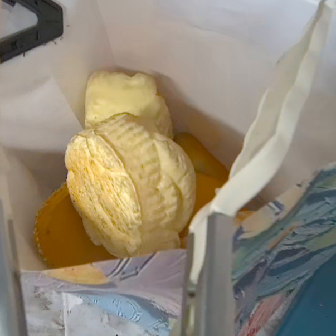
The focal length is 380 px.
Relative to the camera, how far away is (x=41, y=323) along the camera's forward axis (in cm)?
37.5

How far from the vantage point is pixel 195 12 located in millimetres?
229

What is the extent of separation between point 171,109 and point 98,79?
2.25 inches

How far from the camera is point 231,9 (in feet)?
0.71

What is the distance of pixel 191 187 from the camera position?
0.22 meters

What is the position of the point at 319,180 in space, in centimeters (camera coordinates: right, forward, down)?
(5.4, 14.7, 0.5)

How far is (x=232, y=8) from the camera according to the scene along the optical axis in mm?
217

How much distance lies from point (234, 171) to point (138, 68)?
18.8 cm

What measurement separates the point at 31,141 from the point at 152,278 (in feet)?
0.48

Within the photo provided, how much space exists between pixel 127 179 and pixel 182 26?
0.326 feet

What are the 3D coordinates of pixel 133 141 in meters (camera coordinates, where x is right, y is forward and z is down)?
(-0.021, 0.213, -0.014)

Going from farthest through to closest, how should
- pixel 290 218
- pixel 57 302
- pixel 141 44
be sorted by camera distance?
1. pixel 57 302
2. pixel 141 44
3. pixel 290 218

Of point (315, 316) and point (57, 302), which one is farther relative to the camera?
point (57, 302)

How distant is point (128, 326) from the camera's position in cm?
36.9

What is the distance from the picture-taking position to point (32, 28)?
0.20m

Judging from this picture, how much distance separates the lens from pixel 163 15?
238mm

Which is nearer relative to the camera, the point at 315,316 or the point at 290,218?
the point at 290,218
